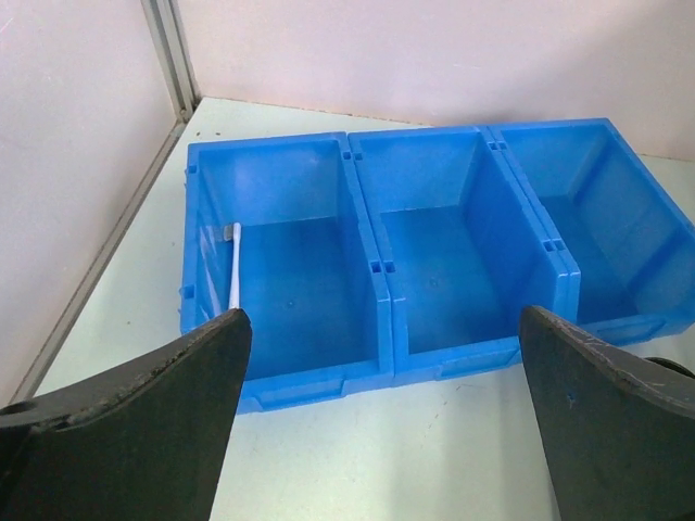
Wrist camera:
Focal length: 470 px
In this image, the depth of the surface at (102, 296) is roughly 0.49 meters.
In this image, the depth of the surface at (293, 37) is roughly 0.64 meters.
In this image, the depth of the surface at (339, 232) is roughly 0.54 meters.
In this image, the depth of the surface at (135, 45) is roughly 0.60 meters.
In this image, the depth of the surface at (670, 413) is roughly 0.07 meters.
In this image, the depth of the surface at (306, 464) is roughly 0.39 meters.
